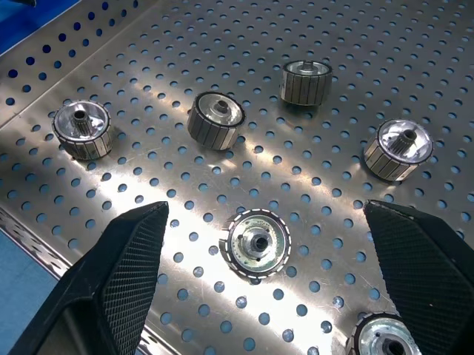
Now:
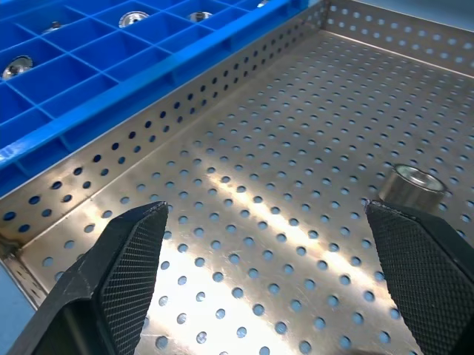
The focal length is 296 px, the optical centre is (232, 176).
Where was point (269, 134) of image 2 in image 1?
[191, 43]
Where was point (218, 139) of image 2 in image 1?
[140, 51]
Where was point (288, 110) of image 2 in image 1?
[211, 18]
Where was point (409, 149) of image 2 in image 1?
[325, 47]
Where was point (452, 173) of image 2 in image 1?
[359, 68]
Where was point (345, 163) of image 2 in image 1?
[261, 65]
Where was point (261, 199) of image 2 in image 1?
[179, 104]
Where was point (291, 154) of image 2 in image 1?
[210, 61]
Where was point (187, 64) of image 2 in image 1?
out of view
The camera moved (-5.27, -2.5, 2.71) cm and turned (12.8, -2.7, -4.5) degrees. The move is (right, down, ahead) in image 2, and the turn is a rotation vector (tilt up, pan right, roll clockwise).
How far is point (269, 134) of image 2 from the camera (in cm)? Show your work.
In image 1: (191, 43)
Lens distortion: small
With the camera's turn undone = (191, 43) rotated by (-12.8, 2.7, 4.5) degrees = (215, 115)
Disparity in x = 215 - 269 = -54 px
Pixels from centre = 215 - 232 = -17 px
Depth = (focal length · move right - pixels from centre · move ahead) / disparity = (296 · (-5.27) - (-17) · 2.71) / (-54) = (-1559.92 - (-46.07)) / (-54) = -1513.85 / (-54) = 28.0 cm
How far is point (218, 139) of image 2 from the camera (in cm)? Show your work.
In image 1: (140, 51)
Lens distortion: small
With the camera's turn undone = (140, 51) rotated by (-12.8, 2.7, 4.5) degrees = (167, 119)
Disparity in x = 167 - 218 = -51 px
Pixels from centre = 167 - 232 = -65 px
Depth = (focal length · move right - pixels from centre · move ahead) / disparity = (296 · (-5.27) - (-65) · 2.71) / (-51) = (-1559.92 - (-176.15)) / (-51) = -1383.77 / (-51) = 27.1 cm
